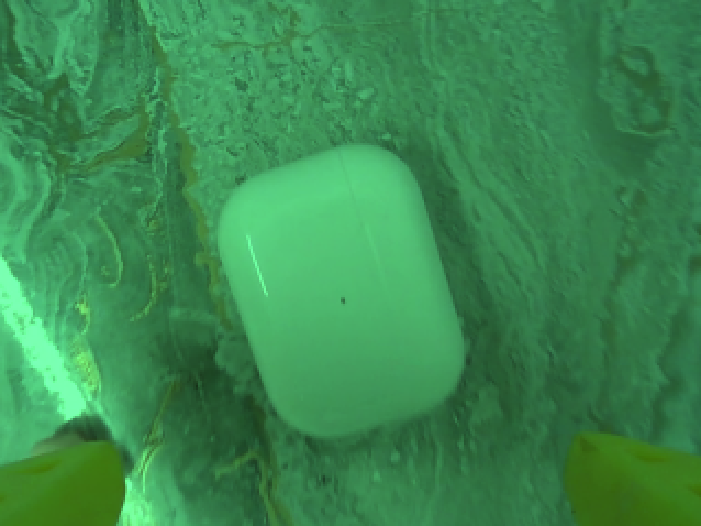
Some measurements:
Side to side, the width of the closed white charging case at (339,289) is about 1.7 inches.
